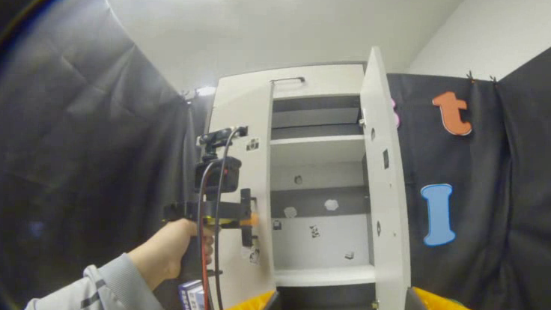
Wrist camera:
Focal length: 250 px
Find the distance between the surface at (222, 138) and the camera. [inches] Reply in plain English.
Somewhere near 16.0 inches.
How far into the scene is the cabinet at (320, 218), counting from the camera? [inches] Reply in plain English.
The cabinet at (320, 218) sits about 34.8 inches away.
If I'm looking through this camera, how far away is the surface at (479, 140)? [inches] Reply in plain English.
34.0 inches from the camera.
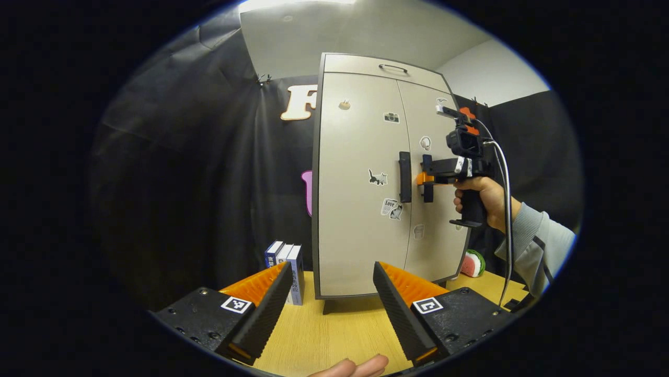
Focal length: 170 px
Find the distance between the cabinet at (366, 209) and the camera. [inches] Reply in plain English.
Somewhere near 16.5 inches.
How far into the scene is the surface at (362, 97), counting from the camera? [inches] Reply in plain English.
The surface at (362, 97) sits about 16.7 inches away.
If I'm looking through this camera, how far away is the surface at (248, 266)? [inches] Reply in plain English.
28.5 inches from the camera.
